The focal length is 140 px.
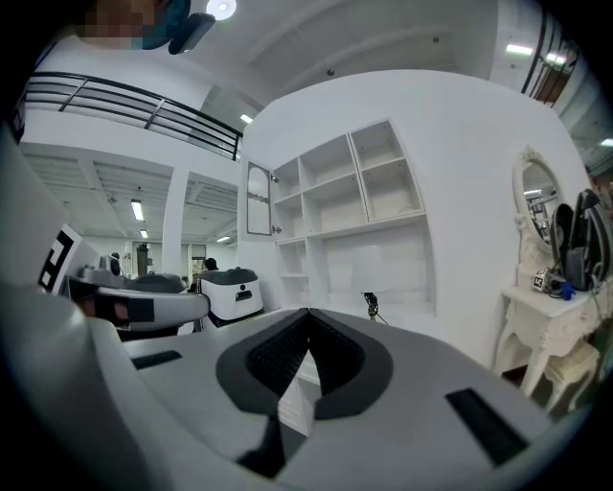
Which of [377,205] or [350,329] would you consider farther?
[377,205]

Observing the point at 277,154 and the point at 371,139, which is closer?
the point at 371,139

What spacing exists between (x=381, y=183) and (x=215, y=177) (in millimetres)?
1317

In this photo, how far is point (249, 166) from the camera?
0.564 meters

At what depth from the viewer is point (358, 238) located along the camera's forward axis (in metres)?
0.591

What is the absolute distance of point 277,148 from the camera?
0.904 meters

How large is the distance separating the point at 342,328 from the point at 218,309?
729mm

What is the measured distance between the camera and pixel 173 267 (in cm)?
78.2

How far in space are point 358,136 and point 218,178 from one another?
1202 millimetres

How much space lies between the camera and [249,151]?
1.134m

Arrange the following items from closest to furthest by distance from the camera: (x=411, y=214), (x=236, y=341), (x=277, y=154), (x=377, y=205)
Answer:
1. (x=236, y=341)
2. (x=411, y=214)
3. (x=377, y=205)
4. (x=277, y=154)

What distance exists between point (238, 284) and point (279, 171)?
60.8 centimetres

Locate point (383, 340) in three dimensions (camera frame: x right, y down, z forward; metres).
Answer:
(0.038, 0.049, 0.060)

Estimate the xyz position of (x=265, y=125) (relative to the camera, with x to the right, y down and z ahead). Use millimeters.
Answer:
(-372, -1044, 1049)

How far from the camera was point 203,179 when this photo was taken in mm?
1090

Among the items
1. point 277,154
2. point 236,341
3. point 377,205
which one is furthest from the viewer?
point 277,154

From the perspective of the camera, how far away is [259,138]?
1.073 meters

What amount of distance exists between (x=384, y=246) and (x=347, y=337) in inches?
21.39

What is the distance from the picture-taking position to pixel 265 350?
64 millimetres

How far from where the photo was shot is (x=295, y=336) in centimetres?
8.8

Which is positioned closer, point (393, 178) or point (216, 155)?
point (393, 178)

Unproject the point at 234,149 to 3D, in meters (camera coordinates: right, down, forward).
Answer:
(-0.837, -1.068, 1.375)

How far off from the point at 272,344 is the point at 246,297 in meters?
0.729
